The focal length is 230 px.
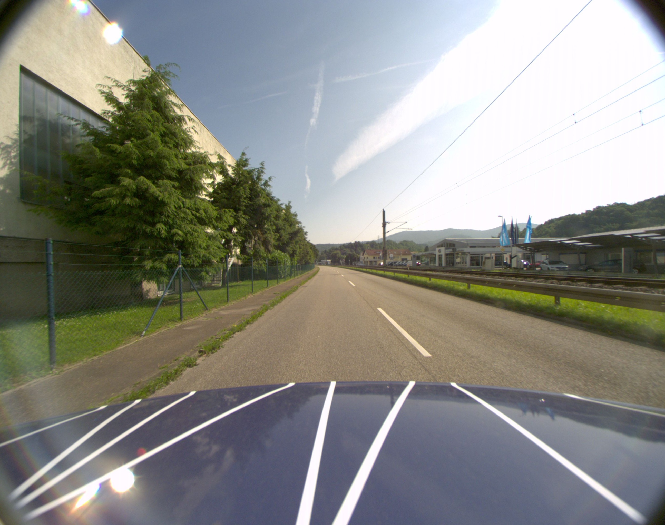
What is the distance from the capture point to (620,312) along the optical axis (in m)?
4.63

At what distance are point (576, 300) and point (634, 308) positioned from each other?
1.05 metres

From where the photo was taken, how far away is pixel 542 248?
31305 millimetres

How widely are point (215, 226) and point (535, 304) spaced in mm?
11697

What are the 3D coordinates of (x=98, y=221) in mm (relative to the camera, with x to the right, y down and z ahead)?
(-7109, -1329, 7061)

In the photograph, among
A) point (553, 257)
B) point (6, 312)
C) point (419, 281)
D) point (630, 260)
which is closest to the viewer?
point (6, 312)

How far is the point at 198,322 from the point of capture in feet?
21.8

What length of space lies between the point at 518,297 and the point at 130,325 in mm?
12274

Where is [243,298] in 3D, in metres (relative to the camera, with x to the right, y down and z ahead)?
(-4.05, 1.50, 10.42)

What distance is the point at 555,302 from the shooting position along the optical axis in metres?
5.99

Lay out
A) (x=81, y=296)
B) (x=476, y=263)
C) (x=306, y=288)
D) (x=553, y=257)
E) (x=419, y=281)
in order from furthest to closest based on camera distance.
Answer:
(x=476, y=263)
(x=553, y=257)
(x=306, y=288)
(x=419, y=281)
(x=81, y=296)

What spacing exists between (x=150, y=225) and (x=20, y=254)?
3.41 metres

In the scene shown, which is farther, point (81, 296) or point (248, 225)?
point (248, 225)

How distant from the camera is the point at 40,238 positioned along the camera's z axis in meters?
7.10

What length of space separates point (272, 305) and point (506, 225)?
131 ft

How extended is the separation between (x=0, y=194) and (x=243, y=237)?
356 inches

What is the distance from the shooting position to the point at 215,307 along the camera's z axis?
27.7 feet

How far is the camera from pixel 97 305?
8543mm

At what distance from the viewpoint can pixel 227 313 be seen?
7.77 m

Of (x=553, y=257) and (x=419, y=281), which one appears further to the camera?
(x=553, y=257)

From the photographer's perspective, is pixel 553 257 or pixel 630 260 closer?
pixel 630 260

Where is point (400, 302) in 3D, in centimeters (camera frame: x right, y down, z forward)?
(268, 149, 936)

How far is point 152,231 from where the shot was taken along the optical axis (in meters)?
7.10
